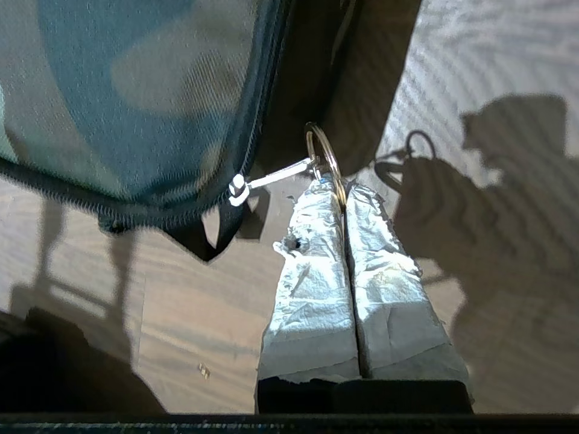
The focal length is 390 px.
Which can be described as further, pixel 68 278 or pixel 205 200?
pixel 68 278

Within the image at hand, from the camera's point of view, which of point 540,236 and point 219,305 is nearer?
point 540,236

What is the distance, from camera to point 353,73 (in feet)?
0.899

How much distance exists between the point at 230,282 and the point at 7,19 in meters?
0.252

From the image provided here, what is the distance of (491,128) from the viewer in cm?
25.5

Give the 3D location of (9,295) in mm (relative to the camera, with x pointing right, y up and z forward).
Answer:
(-320, -89, 456)

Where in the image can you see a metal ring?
(328, 155)

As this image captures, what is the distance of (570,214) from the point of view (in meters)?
0.253

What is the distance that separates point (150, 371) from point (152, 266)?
0.127m

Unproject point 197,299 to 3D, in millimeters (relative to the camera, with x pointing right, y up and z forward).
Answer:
(-86, -79, 372)

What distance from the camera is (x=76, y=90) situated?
149mm

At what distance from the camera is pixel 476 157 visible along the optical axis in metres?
0.263

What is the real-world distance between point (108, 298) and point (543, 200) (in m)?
0.401

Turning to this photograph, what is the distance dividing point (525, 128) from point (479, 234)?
0.256 ft

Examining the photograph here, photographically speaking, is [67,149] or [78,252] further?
[78,252]

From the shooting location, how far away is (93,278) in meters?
0.405

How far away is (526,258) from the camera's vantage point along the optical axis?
0.886 ft

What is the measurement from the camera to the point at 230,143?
148mm
